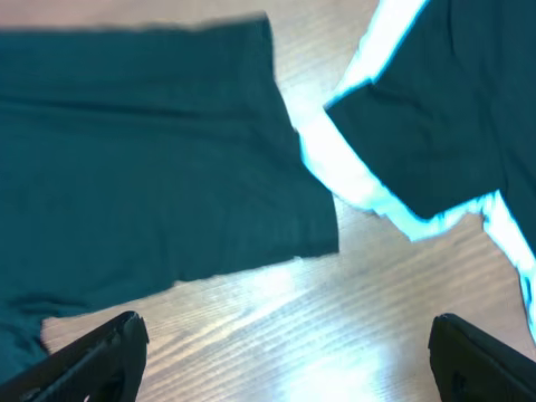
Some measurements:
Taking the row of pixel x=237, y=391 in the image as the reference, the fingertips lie above it.
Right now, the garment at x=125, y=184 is 35.7 centimetres from the gripper tips.
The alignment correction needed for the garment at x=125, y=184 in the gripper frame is 18.1 centimetres left and 8.0 centimetres down.
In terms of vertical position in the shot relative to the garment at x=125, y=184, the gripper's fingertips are further down.
